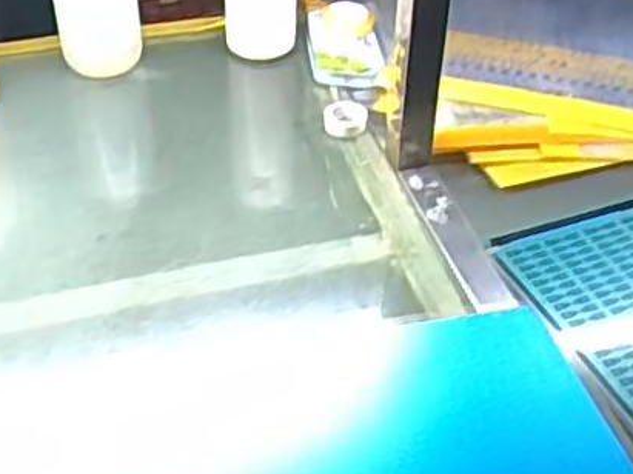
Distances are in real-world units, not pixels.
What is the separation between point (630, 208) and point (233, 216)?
0.976ft

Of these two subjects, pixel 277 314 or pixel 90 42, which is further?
pixel 90 42

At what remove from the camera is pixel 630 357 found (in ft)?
1.93

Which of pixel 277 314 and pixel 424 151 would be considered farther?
pixel 424 151

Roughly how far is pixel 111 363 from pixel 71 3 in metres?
0.36

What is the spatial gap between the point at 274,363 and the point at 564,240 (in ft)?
0.78

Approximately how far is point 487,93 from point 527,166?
11.4cm

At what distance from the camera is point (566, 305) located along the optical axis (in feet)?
2.04

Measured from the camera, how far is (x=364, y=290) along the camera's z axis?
0.63 meters

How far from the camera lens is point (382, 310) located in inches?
24.19

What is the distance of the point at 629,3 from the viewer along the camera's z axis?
91.0 centimetres

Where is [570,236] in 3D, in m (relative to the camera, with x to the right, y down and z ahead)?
(0.184, -0.001, 0.672)

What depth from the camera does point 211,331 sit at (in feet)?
1.96

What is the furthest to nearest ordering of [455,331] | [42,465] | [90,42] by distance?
[90,42], [455,331], [42,465]

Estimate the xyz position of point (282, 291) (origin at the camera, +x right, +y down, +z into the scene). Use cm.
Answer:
(-2.3, 3.7, 62.3)

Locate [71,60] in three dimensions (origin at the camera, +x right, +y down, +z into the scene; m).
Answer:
(-0.217, -0.156, 0.807)

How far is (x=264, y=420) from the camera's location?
545mm

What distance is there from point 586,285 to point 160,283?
0.955ft

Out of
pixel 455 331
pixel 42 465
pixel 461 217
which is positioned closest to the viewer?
pixel 42 465

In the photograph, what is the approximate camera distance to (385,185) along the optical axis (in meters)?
0.71

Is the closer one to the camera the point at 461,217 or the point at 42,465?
the point at 42,465

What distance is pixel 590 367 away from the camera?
0.58 m

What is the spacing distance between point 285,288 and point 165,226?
0.11 metres
